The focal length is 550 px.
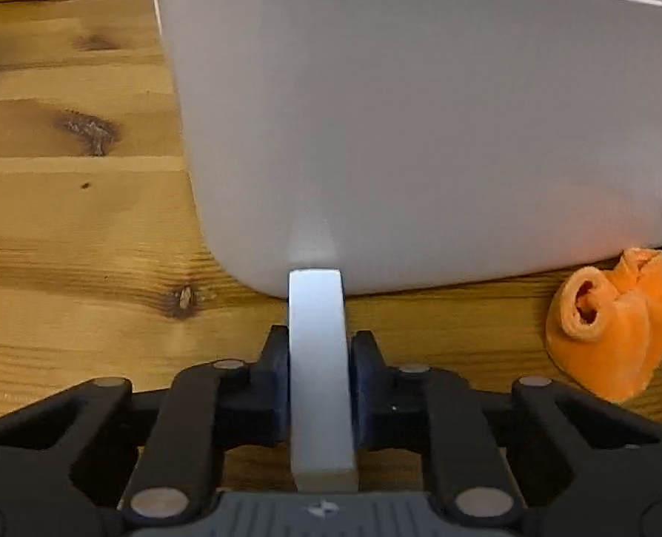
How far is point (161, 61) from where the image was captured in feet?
0.93

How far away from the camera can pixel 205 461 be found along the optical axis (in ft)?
0.24

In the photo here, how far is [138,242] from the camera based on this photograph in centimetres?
20.2

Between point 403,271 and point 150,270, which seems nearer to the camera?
point 403,271

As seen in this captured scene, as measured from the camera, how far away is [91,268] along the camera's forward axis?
0.632 ft

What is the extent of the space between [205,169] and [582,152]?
4.09 inches

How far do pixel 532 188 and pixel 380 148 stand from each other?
5.1 cm

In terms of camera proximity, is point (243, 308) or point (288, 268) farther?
point (243, 308)

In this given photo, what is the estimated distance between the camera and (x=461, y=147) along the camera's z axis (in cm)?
12.9

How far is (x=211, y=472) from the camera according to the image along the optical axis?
71 mm

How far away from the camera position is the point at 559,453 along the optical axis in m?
0.07

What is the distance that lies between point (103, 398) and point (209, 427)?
2.2cm

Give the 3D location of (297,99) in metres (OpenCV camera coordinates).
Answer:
(-0.007, -0.036, 0.112)

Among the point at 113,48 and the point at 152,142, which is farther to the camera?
the point at 113,48

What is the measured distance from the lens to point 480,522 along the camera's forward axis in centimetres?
6.0

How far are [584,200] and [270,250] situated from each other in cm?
9.8

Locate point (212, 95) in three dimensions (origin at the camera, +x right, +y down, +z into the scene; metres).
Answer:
(-0.027, -0.039, 0.118)

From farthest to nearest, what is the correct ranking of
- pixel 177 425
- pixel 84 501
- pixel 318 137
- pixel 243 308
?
pixel 243 308 → pixel 318 137 → pixel 177 425 → pixel 84 501

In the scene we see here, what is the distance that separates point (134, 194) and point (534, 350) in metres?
0.17

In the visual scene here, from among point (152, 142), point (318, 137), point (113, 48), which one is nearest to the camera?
point (318, 137)

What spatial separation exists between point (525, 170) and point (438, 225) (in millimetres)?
30

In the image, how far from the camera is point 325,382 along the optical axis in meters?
0.13

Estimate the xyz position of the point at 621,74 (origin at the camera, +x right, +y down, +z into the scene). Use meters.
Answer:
(0.072, -0.046, 0.115)
